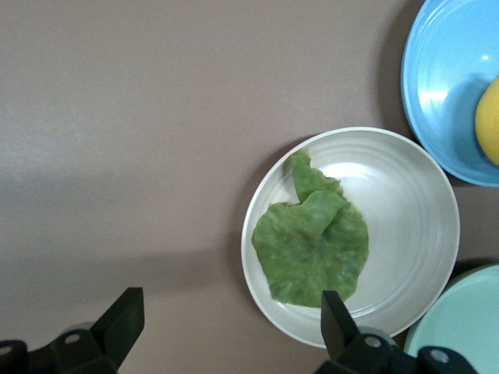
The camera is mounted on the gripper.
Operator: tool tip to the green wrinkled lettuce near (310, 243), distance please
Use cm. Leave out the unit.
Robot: 11.7
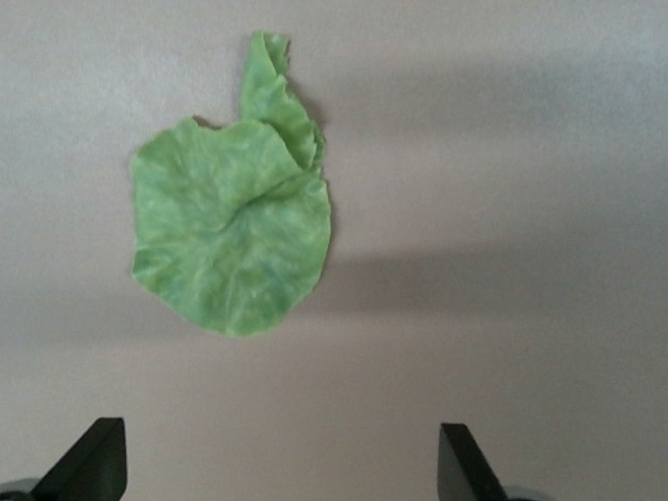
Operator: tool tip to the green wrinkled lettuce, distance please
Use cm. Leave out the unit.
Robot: 13.2
